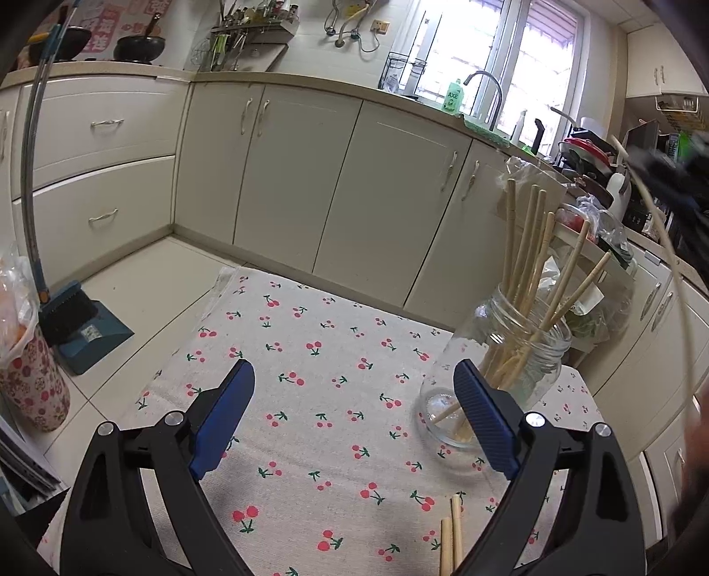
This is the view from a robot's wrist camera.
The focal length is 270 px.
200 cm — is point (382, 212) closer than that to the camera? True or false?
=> true
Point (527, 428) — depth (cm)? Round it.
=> ~6 cm
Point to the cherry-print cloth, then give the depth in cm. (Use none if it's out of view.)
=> (310, 355), 22 cm
